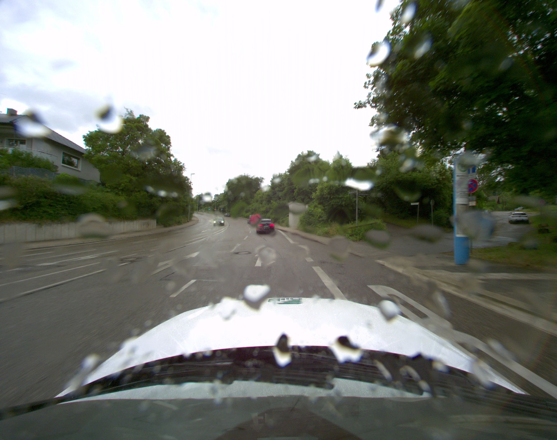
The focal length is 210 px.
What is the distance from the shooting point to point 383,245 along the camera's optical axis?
1171 cm

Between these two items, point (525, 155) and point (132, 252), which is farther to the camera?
point (132, 252)

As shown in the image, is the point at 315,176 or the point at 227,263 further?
the point at 315,176

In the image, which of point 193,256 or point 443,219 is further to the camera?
point 443,219

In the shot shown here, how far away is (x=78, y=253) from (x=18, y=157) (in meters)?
14.7

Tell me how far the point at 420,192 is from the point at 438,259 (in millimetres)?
20865

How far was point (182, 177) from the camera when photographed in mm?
28325

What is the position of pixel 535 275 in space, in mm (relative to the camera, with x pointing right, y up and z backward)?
(6313, -1398, -5189)

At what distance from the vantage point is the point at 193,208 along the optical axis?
51.1m

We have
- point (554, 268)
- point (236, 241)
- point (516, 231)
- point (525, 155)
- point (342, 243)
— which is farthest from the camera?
point (516, 231)

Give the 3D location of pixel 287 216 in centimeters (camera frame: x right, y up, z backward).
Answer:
(87, 36, -3727)

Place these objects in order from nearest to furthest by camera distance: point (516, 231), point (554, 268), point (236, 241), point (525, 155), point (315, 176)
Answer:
point (554, 268)
point (525, 155)
point (236, 241)
point (516, 231)
point (315, 176)

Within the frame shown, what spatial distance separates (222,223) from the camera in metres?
37.1

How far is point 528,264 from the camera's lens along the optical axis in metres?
6.79

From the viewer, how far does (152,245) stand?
12.7m

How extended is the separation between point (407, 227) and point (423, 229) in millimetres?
1471

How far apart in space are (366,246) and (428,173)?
1306 centimetres

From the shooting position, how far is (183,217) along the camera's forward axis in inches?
1646

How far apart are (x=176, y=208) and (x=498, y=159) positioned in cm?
3905

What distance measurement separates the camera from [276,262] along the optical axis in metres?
7.59

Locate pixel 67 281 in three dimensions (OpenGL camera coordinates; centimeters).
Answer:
(-548, -157, -531)

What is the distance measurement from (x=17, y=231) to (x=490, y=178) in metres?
25.5

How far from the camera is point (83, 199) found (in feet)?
56.2
